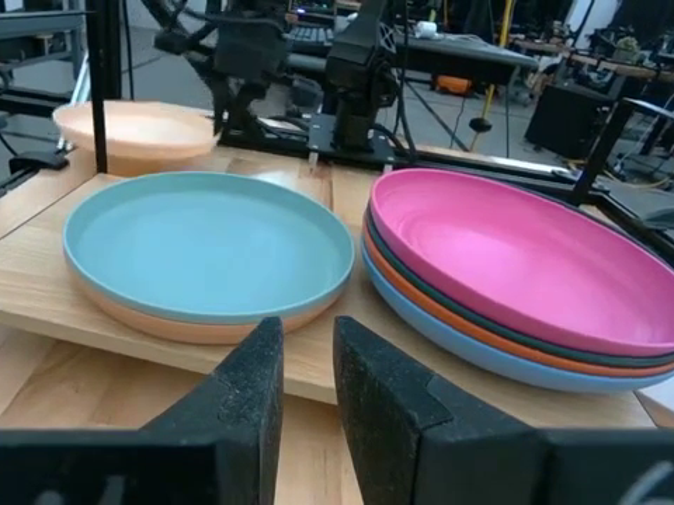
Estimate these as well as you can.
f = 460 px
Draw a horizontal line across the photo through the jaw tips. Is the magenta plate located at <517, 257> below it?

no

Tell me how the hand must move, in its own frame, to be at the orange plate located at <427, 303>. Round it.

0.07 metres to the right, 0.05 metres down and 0.11 metres forward

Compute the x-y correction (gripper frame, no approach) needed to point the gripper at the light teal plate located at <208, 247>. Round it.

0.05 metres to the left and 0.05 metres down

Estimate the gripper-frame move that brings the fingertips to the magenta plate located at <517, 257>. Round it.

0.17 metres to the right, 0.06 metres down and 0.21 metres forward

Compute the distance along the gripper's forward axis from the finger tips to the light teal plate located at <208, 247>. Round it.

0.21 metres

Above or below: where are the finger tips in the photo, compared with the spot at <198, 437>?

above

